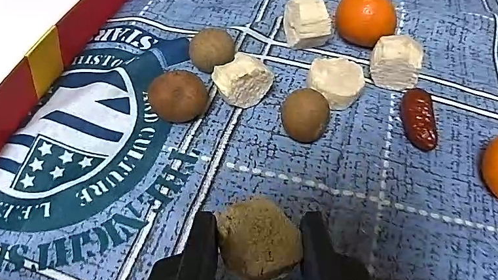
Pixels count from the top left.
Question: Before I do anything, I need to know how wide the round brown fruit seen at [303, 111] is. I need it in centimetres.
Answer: About 2.1 cm.

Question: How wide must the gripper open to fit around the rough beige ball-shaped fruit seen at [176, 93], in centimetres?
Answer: About 2.4 cm.

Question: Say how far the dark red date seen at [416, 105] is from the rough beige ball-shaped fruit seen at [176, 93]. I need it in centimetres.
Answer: About 10.9 cm.

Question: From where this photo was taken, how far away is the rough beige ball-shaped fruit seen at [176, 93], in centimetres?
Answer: About 17.1 cm.

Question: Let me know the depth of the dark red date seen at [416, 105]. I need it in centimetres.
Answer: About 17.6 cm.

